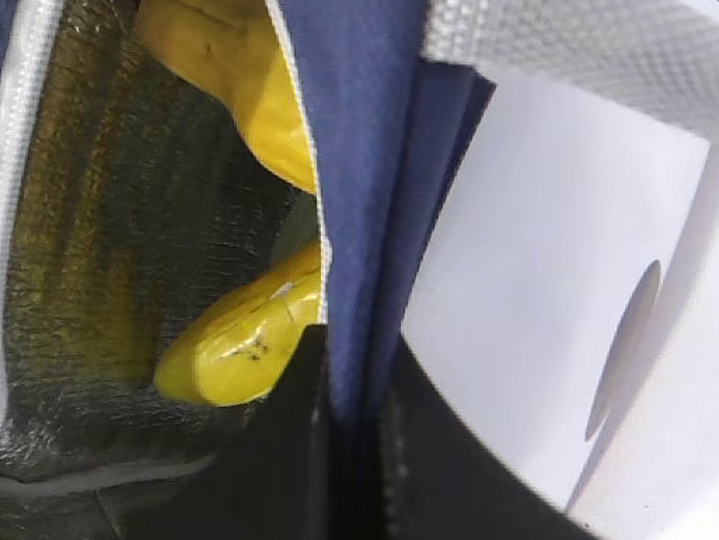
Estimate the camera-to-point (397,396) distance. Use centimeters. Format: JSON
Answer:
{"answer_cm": 9.2}
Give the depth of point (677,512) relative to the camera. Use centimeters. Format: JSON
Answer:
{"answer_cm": 24.4}
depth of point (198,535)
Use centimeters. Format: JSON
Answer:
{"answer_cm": 6.4}
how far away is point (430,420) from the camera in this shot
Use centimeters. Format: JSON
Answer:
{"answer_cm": 8.7}
